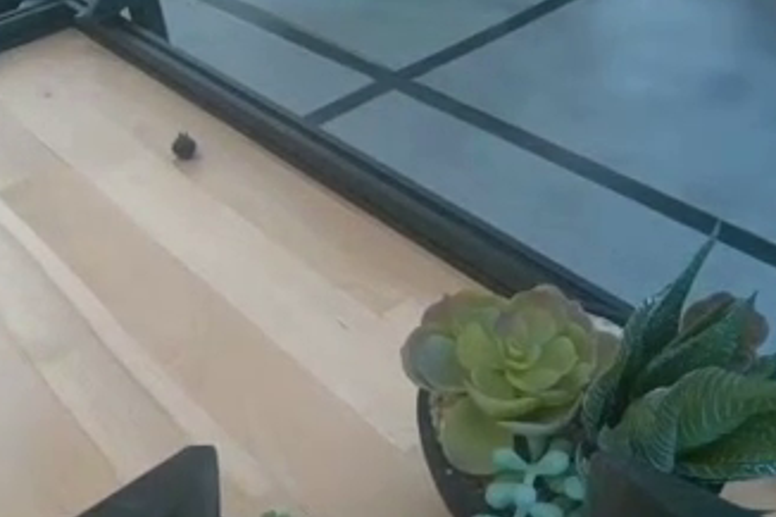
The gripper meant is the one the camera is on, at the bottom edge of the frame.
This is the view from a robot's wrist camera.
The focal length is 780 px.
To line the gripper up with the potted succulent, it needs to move 0.053m right.
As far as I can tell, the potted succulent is 0.237m from the camera.
